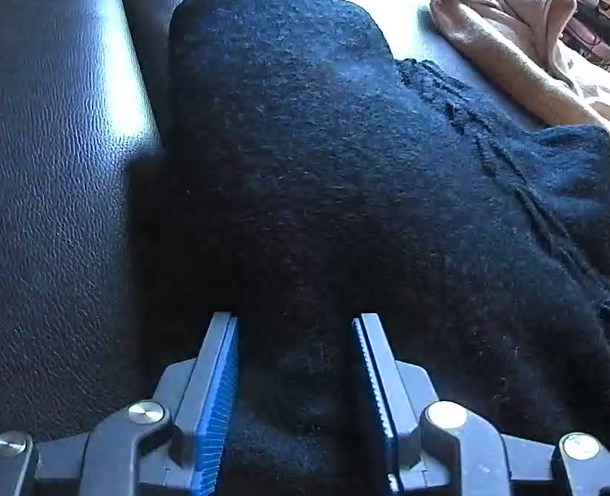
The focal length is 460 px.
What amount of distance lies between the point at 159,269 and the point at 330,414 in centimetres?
8.0

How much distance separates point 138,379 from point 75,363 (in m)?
0.021

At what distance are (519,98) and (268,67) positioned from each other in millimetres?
369

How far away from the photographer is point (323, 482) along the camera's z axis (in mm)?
105

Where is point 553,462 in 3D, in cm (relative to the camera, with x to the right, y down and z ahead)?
(4.6, 4.1, 6.9)

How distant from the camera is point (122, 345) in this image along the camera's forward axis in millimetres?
141

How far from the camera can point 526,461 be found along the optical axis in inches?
2.82

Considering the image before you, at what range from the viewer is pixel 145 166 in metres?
0.187

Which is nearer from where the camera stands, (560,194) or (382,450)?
(382,450)

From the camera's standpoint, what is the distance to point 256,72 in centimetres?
15.2

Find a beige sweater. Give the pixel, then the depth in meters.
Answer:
[543,42], 0.448 meters

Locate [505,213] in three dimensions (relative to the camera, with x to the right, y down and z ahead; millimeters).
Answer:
(72, -11, 153)

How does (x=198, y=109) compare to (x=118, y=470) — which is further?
(x=198, y=109)

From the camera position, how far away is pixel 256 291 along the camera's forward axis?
127mm

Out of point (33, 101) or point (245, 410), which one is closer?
point (245, 410)

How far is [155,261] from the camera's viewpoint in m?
0.161

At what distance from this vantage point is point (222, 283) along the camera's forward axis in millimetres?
133

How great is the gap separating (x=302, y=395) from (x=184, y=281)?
0.180 ft

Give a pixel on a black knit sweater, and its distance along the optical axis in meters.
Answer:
(342, 161), 0.138 meters
